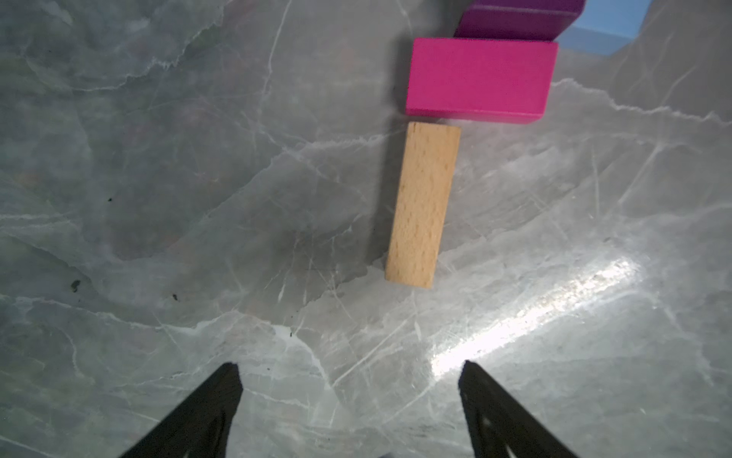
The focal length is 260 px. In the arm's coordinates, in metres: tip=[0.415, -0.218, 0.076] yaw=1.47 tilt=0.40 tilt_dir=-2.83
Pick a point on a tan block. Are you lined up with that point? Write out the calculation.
Tan block: at (421, 204)
Going straight down, the gripper lands at: (374, 309)
Error right in the image ~ 0.026 m
Error up in the image ~ 0.059 m
Image right, in the arm's axes = (cos(yaw), sin(yaw)) = (cos(1.47), sin(1.47)) = (0.101, 0.995)
Image up, in the arm's axes = (-sin(yaw), cos(yaw)) = (-0.995, 0.101)
Move = error right * image right + error up * image up = 0.026 * (0.101, 0.995) + 0.059 * (-0.995, 0.101) = (-0.056, 0.032) m
Goal = tip + move = (0.415, -0.218) + (-0.056, 0.032) = (0.359, -0.186) m
Distance to move = sqrt((-0.056)**2 + 0.032**2) = 0.064 m
Lined up (within 0.02 m)? 0.064 >= 0.02, so no
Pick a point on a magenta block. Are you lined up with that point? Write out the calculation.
Magenta block: at (479, 77)
Going straight down, the gripper lands at: (374, 309)
Error right in the image ~ 0.050 m
Error up in the image ~ 0.112 m
Image right, in the arm's axes = (cos(yaw), sin(yaw)) = (cos(1.47), sin(1.47)) = (0.101, 0.995)
Image up, in the arm's axes = (-sin(yaw), cos(yaw)) = (-0.995, 0.101)
Move = error right * image right + error up * image up = 0.050 * (0.101, 0.995) + 0.112 * (-0.995, 0.101) = (-0.106, 0.061) m
Goal = tip + move = (0.415, -0.218) + (-0.106, 0.061) = (0.309, -0.157) m
Distance to move = sqrt((-0.106)**2 + 0.061**2) = 0.122 m
Lined up (within 0.02 m)? 0.122 >= 0.02, so no
